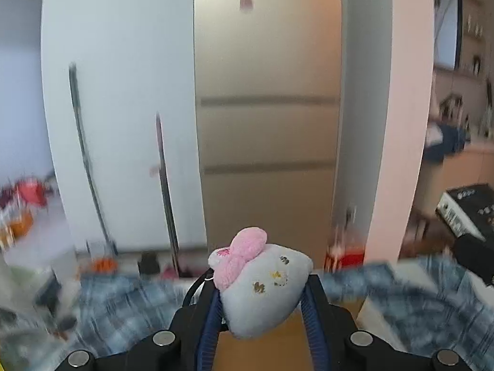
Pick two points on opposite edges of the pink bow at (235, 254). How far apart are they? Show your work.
True span ≈ 2.8 cm
Edge pixels: (213, 279), (260, 228)
Span in the image = √((260 − 213)² + (279 − 228)²) = 69 px
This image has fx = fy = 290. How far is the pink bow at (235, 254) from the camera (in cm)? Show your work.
Distance from the camera = focal length × true span ÷ span in the image = 290 × 2.8 ÷ 69 = 11.8 cm
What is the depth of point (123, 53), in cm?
121.8
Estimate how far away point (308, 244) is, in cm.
124.2
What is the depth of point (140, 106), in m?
1.359
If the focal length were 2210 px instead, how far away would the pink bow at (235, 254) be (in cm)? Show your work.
Distance from the camera = focal length × true span ÷ span in the image = 2210 × 2.8 ÷ 69 = 89.7 cm
